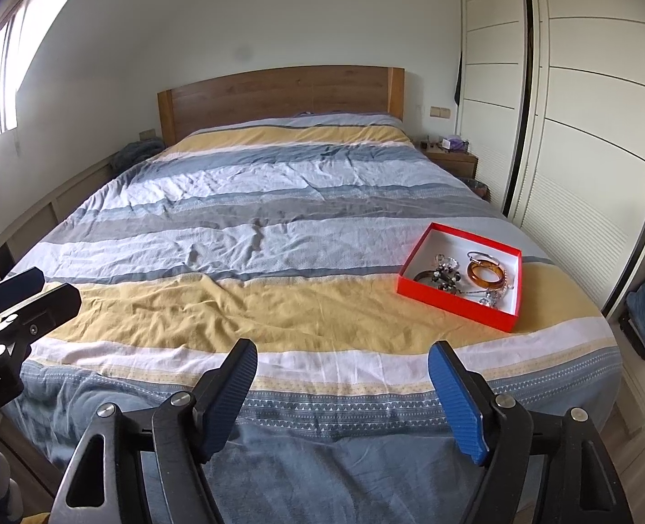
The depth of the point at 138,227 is 704 mm.
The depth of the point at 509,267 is 477 mm.
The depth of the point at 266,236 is 615 mm.
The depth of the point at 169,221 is 715 mm.
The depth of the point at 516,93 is 1104 mm.
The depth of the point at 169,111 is 1707 mm.
